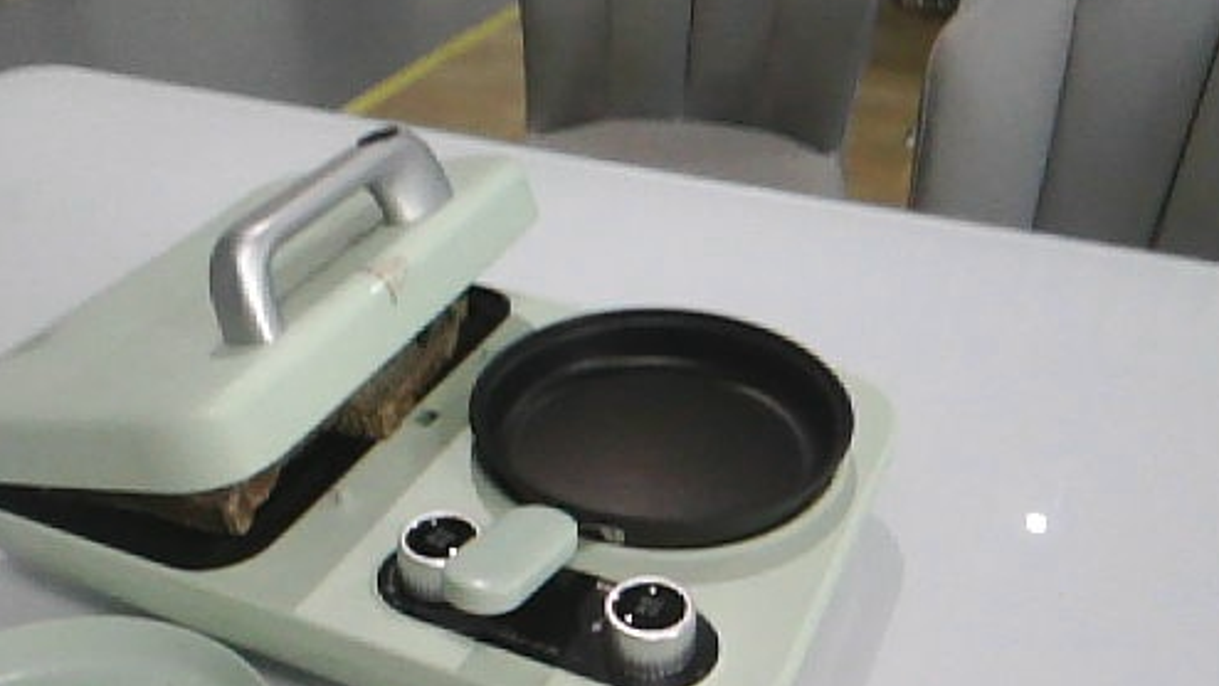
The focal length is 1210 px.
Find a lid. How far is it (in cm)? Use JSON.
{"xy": [198, 368], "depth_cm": 44.1}
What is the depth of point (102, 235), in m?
0.806
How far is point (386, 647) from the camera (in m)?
0.434
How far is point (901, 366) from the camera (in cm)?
68.8
